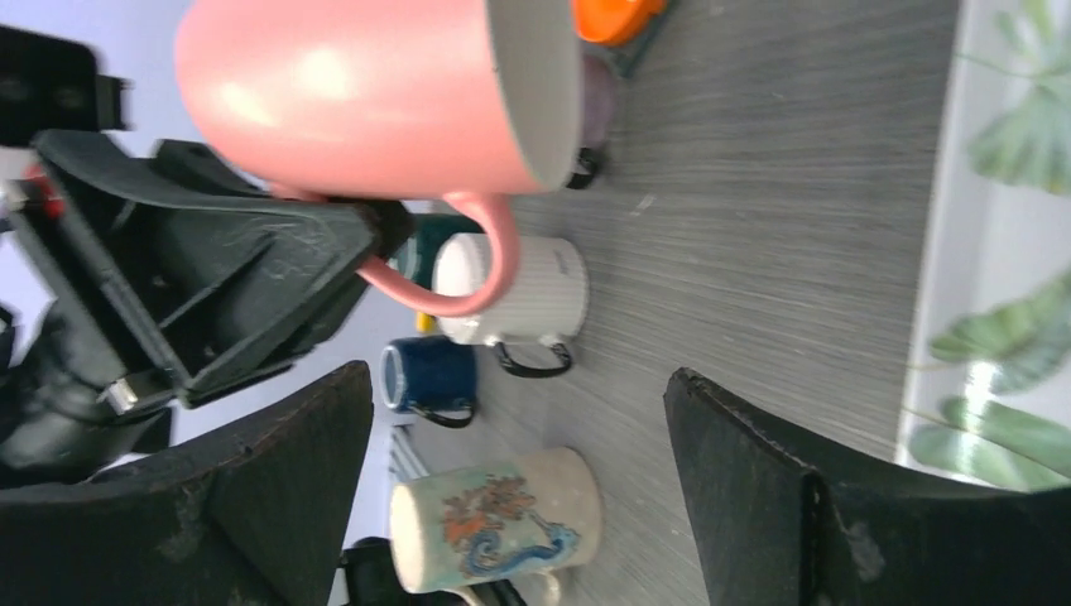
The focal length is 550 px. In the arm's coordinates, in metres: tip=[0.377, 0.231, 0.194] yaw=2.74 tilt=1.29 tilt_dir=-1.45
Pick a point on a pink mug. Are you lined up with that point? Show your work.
Pink mug: at (403, 100)
Going straight down, the gripper lands at: (872, 372)
Error right in the image ≈ 0.015 m (as if seen from straight overhead; perspective puts the point's pixel left of the landing spot)
Error up in the image ≈ 0.063 m
Image right, in the arm's axes = (cos(yaw), sin(yaw)) = (cos(2.74), sin(2.74)) = (-0.920, 0.391)
Image up, in the arm's axes = (-sin(yaw), cos(yaw)) = (-0.391, -0.920)
Move = error right · image right + error up · image up = 0.015 · (-0.920, 0.391) + 0.063 · (-0.391, -0.920) = (-0.038, -0.052) m
Goal = tip + move = (0.377, 0.231) + (-0.038, -0.052) = (0.339, 0.179) m
Length of the move = √((-0.038)² + (-0.052)²) = 0.064 m
Lined up (within 0.02 m)? 0.064 ≥ 0.02, so no
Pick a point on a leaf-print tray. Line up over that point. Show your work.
Leaf-print tray: at (987, 394)
Going straight down, the gripper lands at: (872, 372)
Error right in the image ≈ 0.043 m
Error up in the image ≈ -0.008 m
Image right, in the arm's axes = (cos(yaw), sin(yaw)) = (cos(2.74), sin(2.74)) = (-0.920, 0.391)
Image up, in the arm's axes = (-sin(yaw), cos(yaw)) = (-0.391, -0.920)
Move = error right · image right + error up · image up = 0.043 · (-0.920, 0.391) + (-0.008) · (-0.391, -0.920) = (-0.036, 0.024) m
Goal = tip + move = (0.377, 0.231) + (-0.036, 0.024) = (0.341, 0.255) m
Length of the move = √((-0.036)² + 0.024²) = 0.043 m
Already lined up (within 0.02 m)? 0.043 ≥ 0.02, so no
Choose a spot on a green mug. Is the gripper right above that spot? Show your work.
Green mug: at (440, 226)
Going straight down, the gripper lands at: (872, 372)
Error right in the image ≈ -0.374 m
Error up in the image ≈ 0.143 m
Image right, in the arm's axes = (cos(yaw), sin(yaw)) = (cos(2.74), sin(2.74)) = (-0.920, 0.391)
Image up, in the arm's axes = (-sin(yaw), cos(yaw)) = (-0.391, -0.920)
Move = error right · image right + error up · image up = -0.374 · (-0.920, 0.391) + 0.143 · (-0.391, -0.920) = (0.288, -0.278) m
Goal = tip + move = (0.377, 0.231) + (0.288, -0.278) = (0.665, -0.047) m
Length of the move = √(0.288² + (-0.278)²) = 0.400 m
Lined up (within 0.02 m)? 0.400 ≥ 0.02, so no
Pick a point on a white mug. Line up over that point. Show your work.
White mug: at (500, 520)
Going straight down, the gripper lands at: (872, 372)
Error right in the image ≈ -0.215 m
Error up in the image ≈ -0.102 m
Image right, in the arm's axes = (cos(yaw), sin(yaw)) = (cos(2.74), sin(2.74)) = (-0.920, 0.391)
Image up, in the arm's axes = (-sin(yaw), cos(yaw)) = (-0.391, -0.920)
Move = error right · image right + error up · image up = -0.215 · (-0.920, 0.391) + (-0.102) · (-0.391, -0.920) = (0.238, 0.010) m
Goal = tip + move = (0.377, 0.231) + (0.238, 0.010) = (0.615, 0.241) m
Length of the move = √(0.238² + 0.010²) = 0.238 m
Already lined up (within 0.02 m)? 0.238 ≥ 0.02, so no
